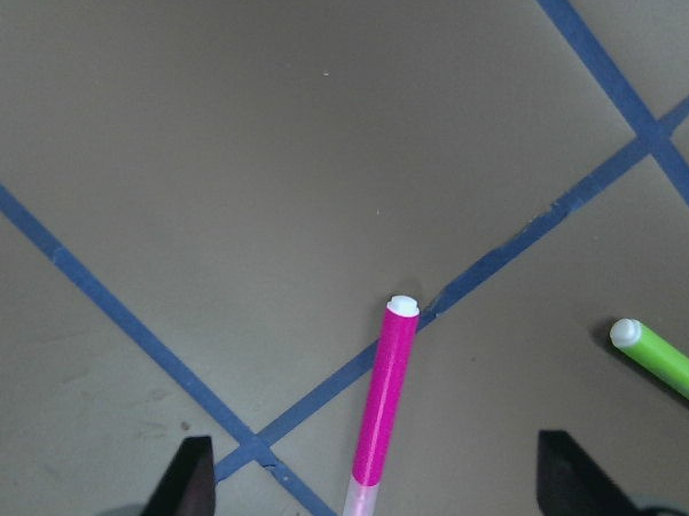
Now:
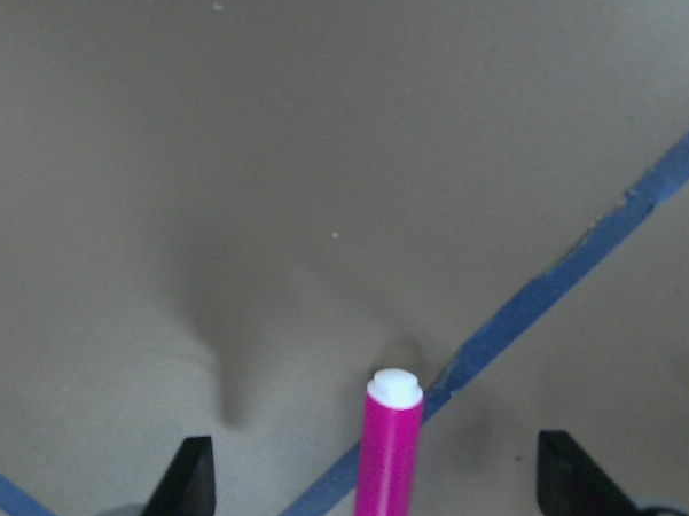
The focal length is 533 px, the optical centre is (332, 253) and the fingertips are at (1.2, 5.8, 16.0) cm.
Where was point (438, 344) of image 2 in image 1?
[432, 284]
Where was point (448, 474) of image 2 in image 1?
[430, 366]
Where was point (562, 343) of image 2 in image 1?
[506, 291]
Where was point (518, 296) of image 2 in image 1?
[482, 259]
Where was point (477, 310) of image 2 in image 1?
[457, 265]
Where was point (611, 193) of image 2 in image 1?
[543, 203]
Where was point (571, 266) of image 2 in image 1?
[515, 245]
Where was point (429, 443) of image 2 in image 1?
[419, 345]
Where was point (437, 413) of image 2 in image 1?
[426, 326]
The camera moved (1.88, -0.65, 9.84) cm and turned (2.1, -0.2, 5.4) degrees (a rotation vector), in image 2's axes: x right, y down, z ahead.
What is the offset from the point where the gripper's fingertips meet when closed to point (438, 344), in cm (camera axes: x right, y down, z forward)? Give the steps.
Match in image 1: (432, 284)
Lens distortion: small
Without the rotation = (432, 284) rotated by (-2.1, 0.2, -5.4) degrees = (438, 294)
Parallax in y = 294 − 344 = -50 px
Pixels from centre = 294 − 253 = 41 px
Depth = (focal length × move down − pixels from centre × move ahead) ÷ parallax = (533 × (-0.65) − 41 × 9.84) ÷ (-50) = (-346.45 − 403.44) ÷ (-50) = -749.89 ÷ (-50) = 15.0 cm
Right of the camera = (x − centre x) × depth ÷ focal length = (438 − 332) × 15.0 ÷ 533 = 3.0 cm
Down from the camera = (y − centre y) × depth ÷ focal length = (344 − 253) × 15.0 ÷ 533 = 2.6 cm
Offset = (right, down, depth) − fingertips = (3.0, 2.6, 15.0) − (1.2, 5.8, 16.0) = (1.8, -3.2, -1.0) cm
Between the fingers? no
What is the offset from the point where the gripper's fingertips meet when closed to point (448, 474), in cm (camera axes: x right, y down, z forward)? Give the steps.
Match in image 1: (430, 366)
Lens distortion: small
Without the rotation = (430, 366) rotated by (-2.1, 0.2, -5.4) degrees = (444, 377)
Parallax in y = 377 − 474 = -97 px
Pixels from centre = 377 − 253 = 124 px
Depth = (focal length × move down − pixels from centre × move ahead) ÷ parallax = (533 × (-0.65) − 124 × 9.84) ÷ (-97) = (-346.45 − 1220.16) ÷ (-97) = -1566.61 ÷ (-97) = 16.2 cm
Right of the camera = (x − centre x) × depth ÷ focal length = (448 − 332) × 16.2 ÷ 533 = 3.5 cm
Down from the camera = (y − centre y) × depth ÷ focal length = (474 − 253) × 16.2 ÷ 533 = 6.7 cm
Offset = (right, down, depth) − fingertips = (3.5, 6.7, 16.2) − (1.2, 5.8, 16.0) = (2.3, 0.9, 0.2) cm
Between the fingers? maybe
